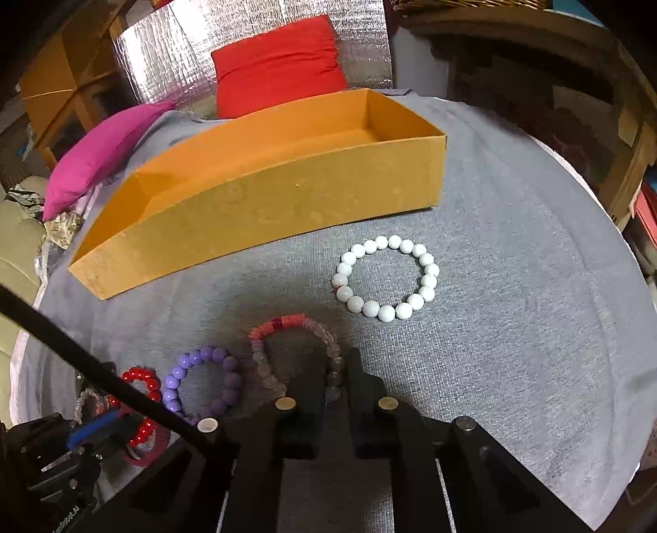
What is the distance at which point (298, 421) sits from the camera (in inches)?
2.91

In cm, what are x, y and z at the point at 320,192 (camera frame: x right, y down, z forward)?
(-0.9, -6.4, 15.8)

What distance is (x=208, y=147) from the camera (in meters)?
0.275

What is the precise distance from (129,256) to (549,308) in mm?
326

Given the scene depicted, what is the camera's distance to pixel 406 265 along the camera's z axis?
0.529ft

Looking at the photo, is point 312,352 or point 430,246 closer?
point 312,352

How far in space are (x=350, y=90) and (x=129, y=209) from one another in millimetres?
345

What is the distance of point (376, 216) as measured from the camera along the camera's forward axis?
0.191 meters

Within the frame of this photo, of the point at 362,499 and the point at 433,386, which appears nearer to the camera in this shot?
the point at 362,499

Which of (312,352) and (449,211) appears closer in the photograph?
(312,352)

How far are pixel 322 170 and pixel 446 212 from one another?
0.350 ft

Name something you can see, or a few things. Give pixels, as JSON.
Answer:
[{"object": "white bead bracelet", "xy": [386, 279]}, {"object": "pale pink bead bracelet", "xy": [286, 323]}, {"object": "purple bead bracelet", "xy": [201, 376]}]

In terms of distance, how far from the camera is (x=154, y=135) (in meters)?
0.428

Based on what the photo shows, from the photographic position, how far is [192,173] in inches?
11.80

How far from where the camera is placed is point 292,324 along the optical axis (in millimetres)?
145

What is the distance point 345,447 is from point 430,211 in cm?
17.8

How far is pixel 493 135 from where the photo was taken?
0.864ft

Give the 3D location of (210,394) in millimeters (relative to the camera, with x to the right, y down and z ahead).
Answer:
(-73, 62, 128)
